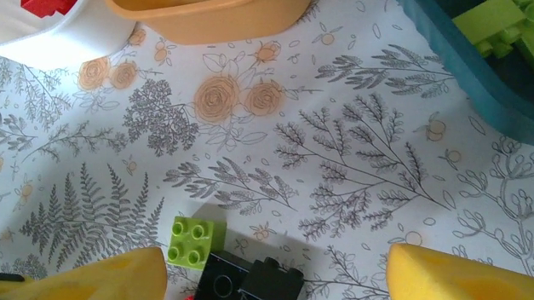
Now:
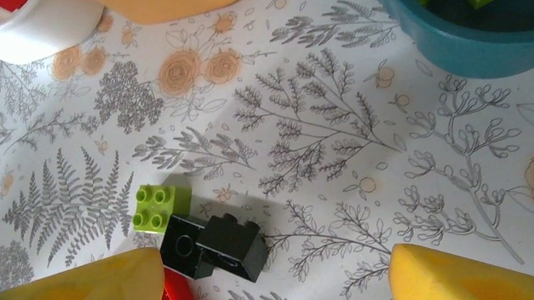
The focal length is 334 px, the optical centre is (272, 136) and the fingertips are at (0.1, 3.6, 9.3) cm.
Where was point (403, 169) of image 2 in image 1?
[451, 227]
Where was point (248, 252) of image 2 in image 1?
out of view
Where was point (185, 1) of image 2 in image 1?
[231, 29]
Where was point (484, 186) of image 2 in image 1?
out of view
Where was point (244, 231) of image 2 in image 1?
[290, 282]
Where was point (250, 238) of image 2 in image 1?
[296, 290]
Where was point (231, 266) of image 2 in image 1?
out of view
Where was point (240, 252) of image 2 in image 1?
out of view
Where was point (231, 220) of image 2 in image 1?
[273, 265]
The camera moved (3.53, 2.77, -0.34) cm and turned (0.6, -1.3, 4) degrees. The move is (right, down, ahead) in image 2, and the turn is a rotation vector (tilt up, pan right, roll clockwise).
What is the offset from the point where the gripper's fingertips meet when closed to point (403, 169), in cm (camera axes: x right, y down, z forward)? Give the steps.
Match in image 1: (451, 227)
Lens distortion: small
Corrected for the turn = (451, 227) rotated by (-0.6, 1.3, -4) degrees = (468, 219)
Disparity in x = 468 - 403 = 65 px
Pixels from centre = 468 - 272 = 196 px
Depth = (focal length * move right - pixels from centre * move ahead) / disparity = (334 * 3.53 - 196 * (-0.34)) / 65 = (1179.02 - (-66.64)) / 65 = 1245.66 / 65 = 19.2 cm
Right of the camera = (x - centre x) * depth / focal length = (403 - 272) * 19.2 / 334 = 7.5 cm
Down from the camera = (y - centre y) * depth / focal length = (169 - 136) * 19.2 / 334 = 1.9 cm
Offset = (right, down, depth) - fingertips = (7.5, 1.9, 19.2) - (0.1, 3.6, 9.3) = (7.4, -1.7, 9.9) cm
Would closing now pinch that exact spot? no
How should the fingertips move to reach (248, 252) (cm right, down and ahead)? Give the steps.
Match in image 1: out of view, so can't triangulate
Depth ≈ 17.9 cm
Right of the camera = (x - centre x) * depth / focal length = (248 - 272) * 17.9 / 334 = -1.3 cm
Down from the camera = (y - centre y) * depth / focal length = (252 - 136) * 17.9 / 334 = 6.2 cm
Offset = (right, down, depth) - fingertips = (-1.3, 6.2, 17.9) - (0.1, 3.6, 9.3) = (-1.4, 2.6, 8.6) cm
Would closing now pinch that exact spot? no
